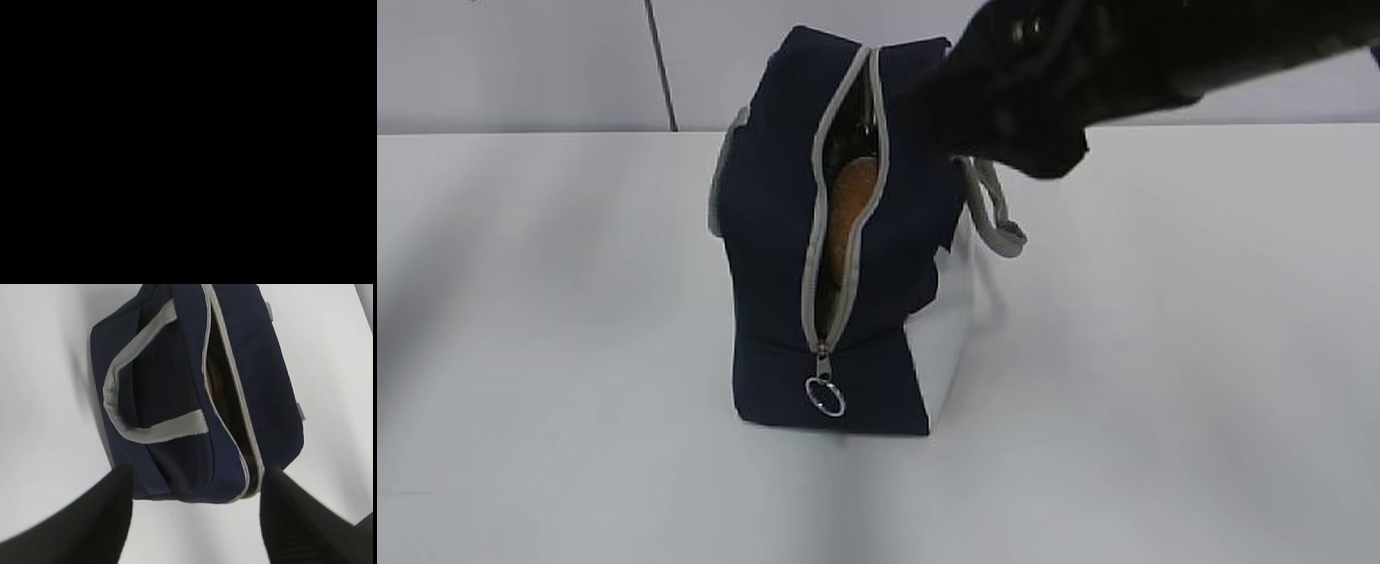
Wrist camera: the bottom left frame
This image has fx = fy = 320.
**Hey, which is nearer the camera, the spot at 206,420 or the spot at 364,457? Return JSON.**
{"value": "spot at 206,420"}

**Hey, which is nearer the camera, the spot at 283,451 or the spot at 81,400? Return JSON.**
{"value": "spot at 283,451"}

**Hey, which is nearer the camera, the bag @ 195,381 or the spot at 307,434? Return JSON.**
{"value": "bag @ 195,381"}

